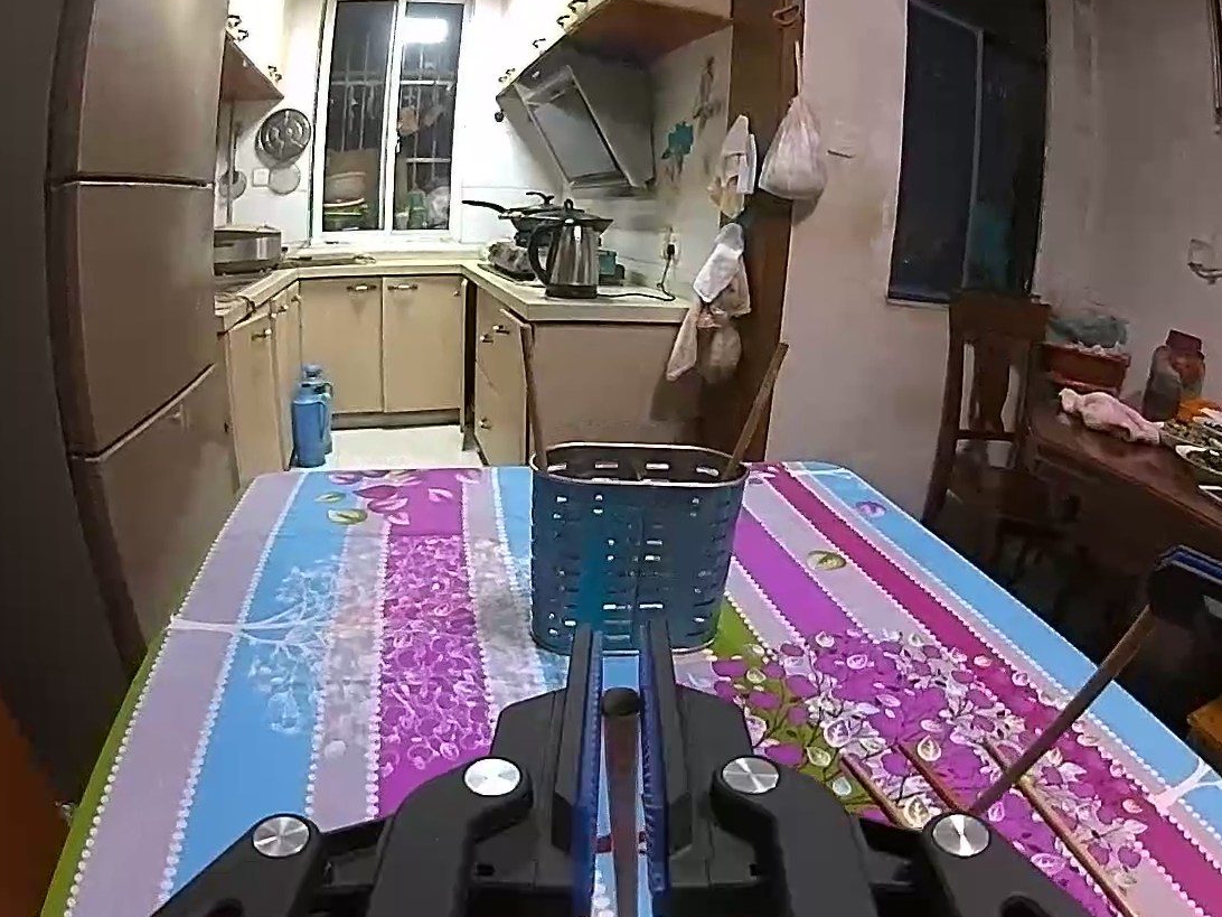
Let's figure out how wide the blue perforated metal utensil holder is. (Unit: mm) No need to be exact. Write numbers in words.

One hundred forty-four millimetres.

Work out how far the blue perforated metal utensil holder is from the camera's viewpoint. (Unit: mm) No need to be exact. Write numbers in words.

Four hundred seventy-four millimetres.

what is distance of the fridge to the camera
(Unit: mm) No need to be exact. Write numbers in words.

Seven hundred nineteen millimetres.

